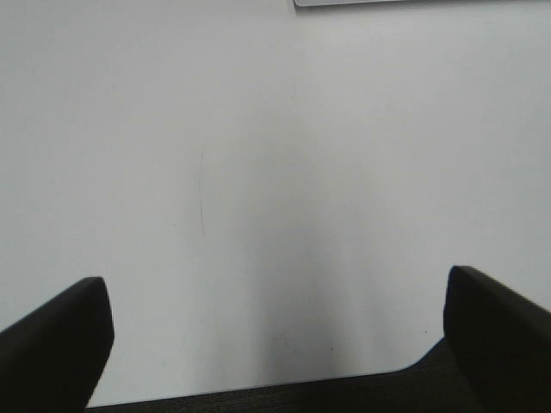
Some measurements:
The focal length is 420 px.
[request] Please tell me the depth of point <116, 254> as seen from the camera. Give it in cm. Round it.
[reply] 34 centimetres
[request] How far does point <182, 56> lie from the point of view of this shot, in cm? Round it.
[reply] 41 centimetres
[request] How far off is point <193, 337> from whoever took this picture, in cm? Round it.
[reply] 31 centimetres
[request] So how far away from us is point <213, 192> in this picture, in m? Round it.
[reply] 0.36 metres
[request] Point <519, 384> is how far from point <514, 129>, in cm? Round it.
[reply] 36 centimetres
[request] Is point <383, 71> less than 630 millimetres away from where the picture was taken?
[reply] yes
